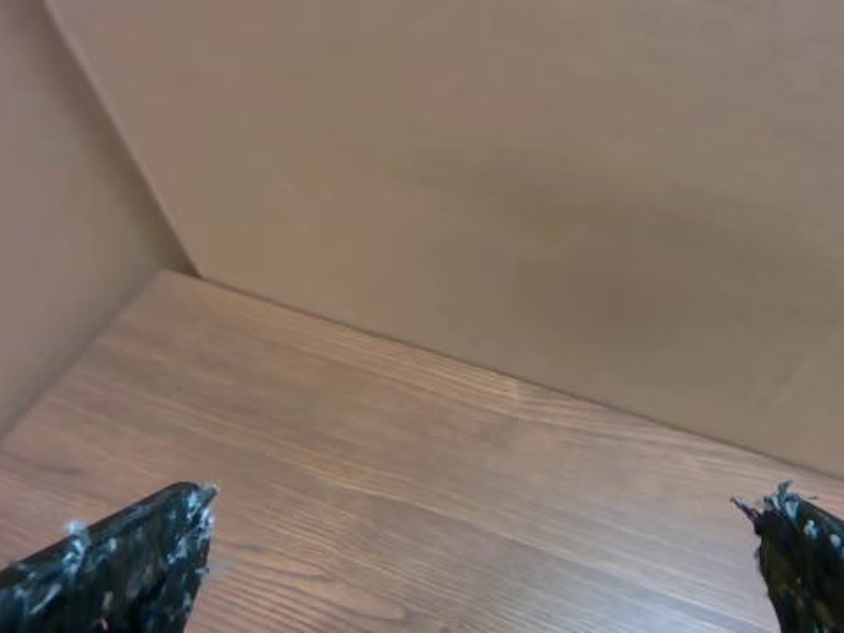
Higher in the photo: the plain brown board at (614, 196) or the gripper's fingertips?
the plain brown board at (614, 196)

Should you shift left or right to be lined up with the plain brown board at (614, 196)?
right

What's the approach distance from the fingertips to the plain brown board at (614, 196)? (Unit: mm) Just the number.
337

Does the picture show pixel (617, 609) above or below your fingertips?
below

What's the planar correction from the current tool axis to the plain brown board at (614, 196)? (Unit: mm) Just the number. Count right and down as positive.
[87, 30]

